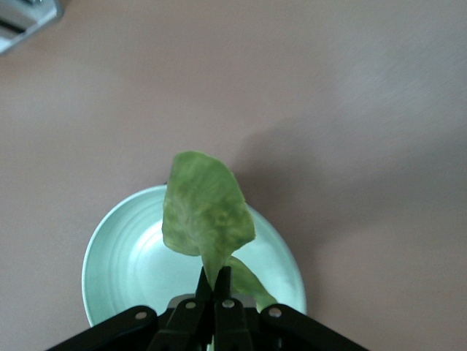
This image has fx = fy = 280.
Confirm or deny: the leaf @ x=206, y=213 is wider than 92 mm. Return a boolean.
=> false
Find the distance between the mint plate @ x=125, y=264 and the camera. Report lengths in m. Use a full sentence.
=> The mint plate @ x=125, y=264 is at a depth of 0.27 m.
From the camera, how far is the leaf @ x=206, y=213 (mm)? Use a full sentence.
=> From where the picture was taken, the leaf @ x=206, y=213 is about 148 mm away.
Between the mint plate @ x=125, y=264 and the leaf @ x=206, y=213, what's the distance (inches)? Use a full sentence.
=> As the crow flies, the mint plate @ x=125, y=264 to the leaf @ x=206, y=213 is 6 in.
